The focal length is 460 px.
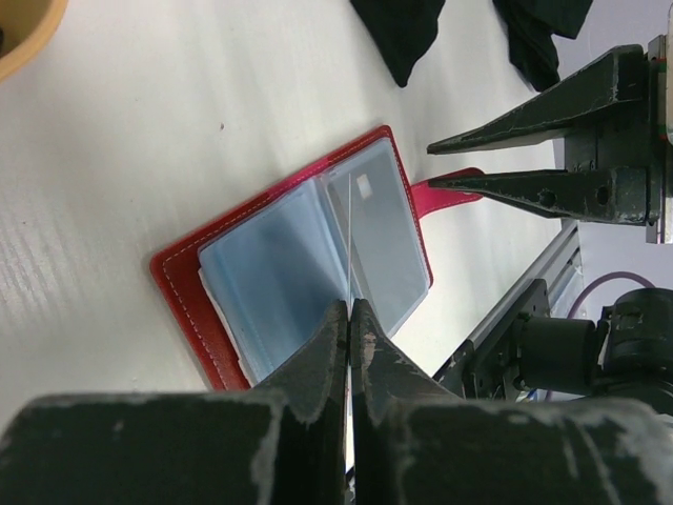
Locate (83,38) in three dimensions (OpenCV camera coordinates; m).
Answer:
(-0.075, -0.064, 0.138)

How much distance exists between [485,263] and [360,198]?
0.19m

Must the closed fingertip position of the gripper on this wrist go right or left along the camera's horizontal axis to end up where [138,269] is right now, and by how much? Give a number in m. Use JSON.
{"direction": "left", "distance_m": 0.068}

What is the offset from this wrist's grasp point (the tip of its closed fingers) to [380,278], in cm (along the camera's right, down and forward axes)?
(1.8, -0.6, 8.5)

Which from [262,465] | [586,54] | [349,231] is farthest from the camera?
[586,54]

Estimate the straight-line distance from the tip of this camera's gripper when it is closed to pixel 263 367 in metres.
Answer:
0.05

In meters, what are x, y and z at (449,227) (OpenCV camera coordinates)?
(0.080, -0.017, 0.319)

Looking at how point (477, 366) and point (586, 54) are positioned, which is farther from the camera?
point (586, 54)

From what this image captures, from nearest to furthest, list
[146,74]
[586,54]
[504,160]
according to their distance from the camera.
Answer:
1. [146,74]
2. [504,160]
3. [586,54]

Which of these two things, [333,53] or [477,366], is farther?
[477,366]

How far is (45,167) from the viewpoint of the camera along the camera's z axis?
130 millimetres

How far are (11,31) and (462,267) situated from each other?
28.7cm

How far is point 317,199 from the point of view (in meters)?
0.20

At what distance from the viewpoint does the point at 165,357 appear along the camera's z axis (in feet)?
0.51

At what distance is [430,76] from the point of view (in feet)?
0.99

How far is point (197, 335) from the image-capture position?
16.2 cm

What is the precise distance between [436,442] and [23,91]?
14.4 centimetres

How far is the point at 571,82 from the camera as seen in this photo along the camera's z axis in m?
0.19

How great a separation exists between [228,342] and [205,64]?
103 millimetres

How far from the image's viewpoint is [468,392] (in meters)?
0.33

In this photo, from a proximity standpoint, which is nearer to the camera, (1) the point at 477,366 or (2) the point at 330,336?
(2) the point at 330,336

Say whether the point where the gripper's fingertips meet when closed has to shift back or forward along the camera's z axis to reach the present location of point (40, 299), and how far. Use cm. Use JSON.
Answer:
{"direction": "back", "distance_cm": 2.1}

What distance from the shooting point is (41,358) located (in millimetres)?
127

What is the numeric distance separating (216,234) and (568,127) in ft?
0.54

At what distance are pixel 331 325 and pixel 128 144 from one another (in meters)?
0.09

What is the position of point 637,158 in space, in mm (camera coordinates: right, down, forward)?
(120, -38, 175)

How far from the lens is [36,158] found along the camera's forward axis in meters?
0.13
